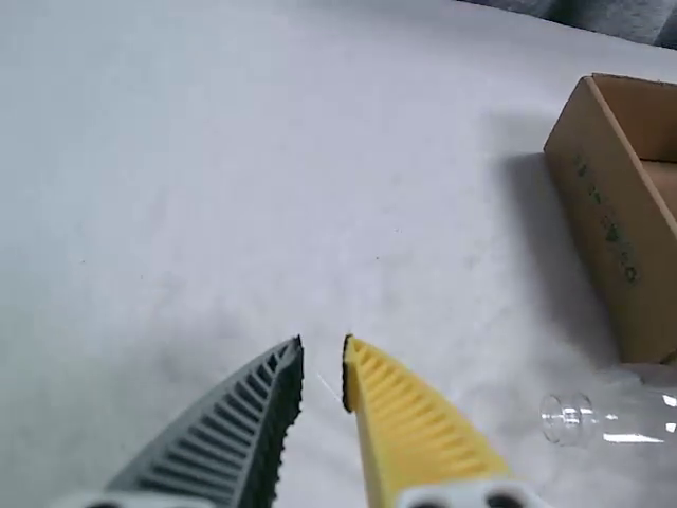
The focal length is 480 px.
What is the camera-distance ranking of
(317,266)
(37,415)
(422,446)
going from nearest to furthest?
(422,446) → (37,415) → (317,266)

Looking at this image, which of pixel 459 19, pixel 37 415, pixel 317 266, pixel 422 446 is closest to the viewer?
pixel 422 446

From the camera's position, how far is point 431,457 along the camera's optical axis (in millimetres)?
86

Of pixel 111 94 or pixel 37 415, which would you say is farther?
pixel 111 94

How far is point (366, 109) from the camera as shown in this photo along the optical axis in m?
0.283

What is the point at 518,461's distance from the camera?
0.179 meters

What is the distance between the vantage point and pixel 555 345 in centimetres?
21.0

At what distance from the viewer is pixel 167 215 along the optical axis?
22.7 cm

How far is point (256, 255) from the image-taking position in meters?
0.220

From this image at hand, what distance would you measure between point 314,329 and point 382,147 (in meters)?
0.119

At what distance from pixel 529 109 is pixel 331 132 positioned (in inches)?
5.06

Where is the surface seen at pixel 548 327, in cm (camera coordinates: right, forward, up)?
(9.4, 21.5, -3.2)

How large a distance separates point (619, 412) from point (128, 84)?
0.292 metres

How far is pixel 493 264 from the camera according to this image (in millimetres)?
230

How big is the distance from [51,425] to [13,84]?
0.195 meters

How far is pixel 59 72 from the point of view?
27.1cm

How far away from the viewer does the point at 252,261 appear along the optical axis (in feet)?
0.713

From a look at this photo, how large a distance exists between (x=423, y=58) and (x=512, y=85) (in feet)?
0.199

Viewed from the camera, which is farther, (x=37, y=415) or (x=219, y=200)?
(x=219, y=200)

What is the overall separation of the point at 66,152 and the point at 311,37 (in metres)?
0.174

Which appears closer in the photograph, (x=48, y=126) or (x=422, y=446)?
(x=422, y=446)

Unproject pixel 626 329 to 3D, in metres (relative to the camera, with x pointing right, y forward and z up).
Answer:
(0.127, 0.211, -0.033)

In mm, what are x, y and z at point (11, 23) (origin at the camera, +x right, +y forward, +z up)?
(-201, 291, 142)
